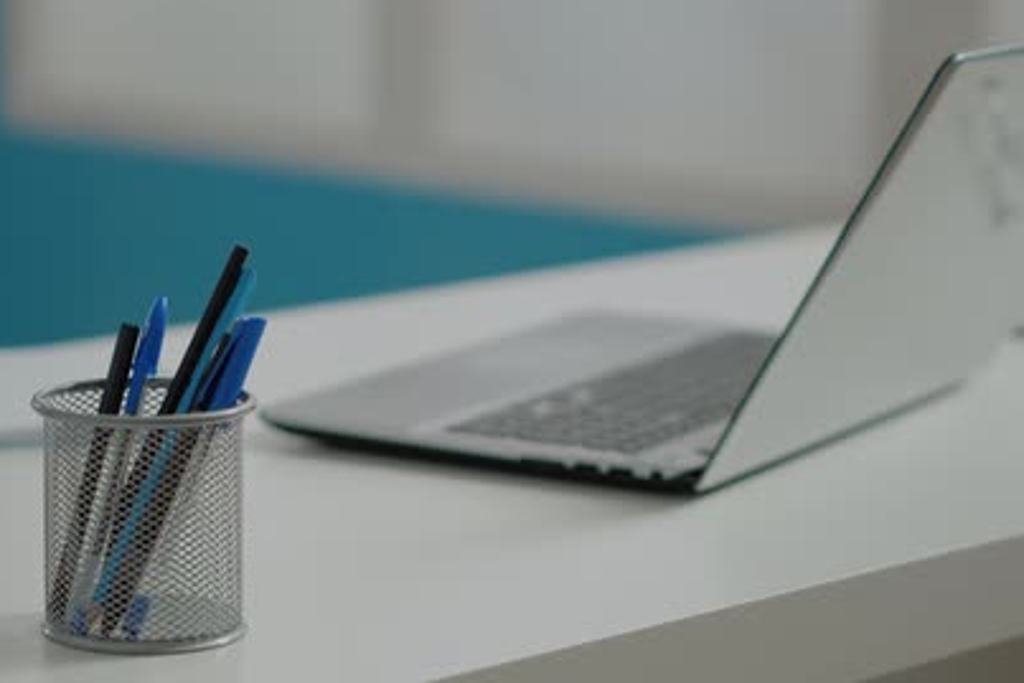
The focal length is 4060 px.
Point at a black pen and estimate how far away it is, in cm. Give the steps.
Position in the image: (92, 473)
Edges: (52, 620), (130, 326)
Span in the image = √((130 - 52)² + (620 - 326)²) = 304 px
Actual span ≈ 12.6 cm
Depth = focal length · actual span / span in the image = 4060 · 12.6 / 304 = 168.3 cm
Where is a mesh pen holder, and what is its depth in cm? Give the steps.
Position in the image: (143, 524)
Edges: (100, 382), (158, 651)
Span in the image = √((158 - 100)² + (651 - 382)²) = 275 px
Actual span ≈ 11.0 cm
Depth = focal length · actual span / span in the image = 4060 · 11.0 / 275 = 162.4 cm
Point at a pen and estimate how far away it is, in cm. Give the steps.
Position in the image: (161, 465)
Edges: (105, 633), (242, 257)
Span in the image = √((242 - 105)² + (633 - 257)²) = 400 px
Actual span ≈ 16.0 cm
Depth = focal length · actual span / span in the image = 4060 · 16.0 / 400 = 162.4 cm
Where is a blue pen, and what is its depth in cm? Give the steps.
Position in the image: (166, 453)
Edges: (95, 603), (250, 270)
Span in the image = √((250 - 95)² + (603 - 270)²) = 367 px
Actual span ≈ 14.6 cm
Depth = focal length · actual span / span in the image = 4060 · 14.6 / 367 = 161.5 cm
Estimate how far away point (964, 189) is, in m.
1.934
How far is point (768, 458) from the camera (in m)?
1.912
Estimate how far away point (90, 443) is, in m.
1.629
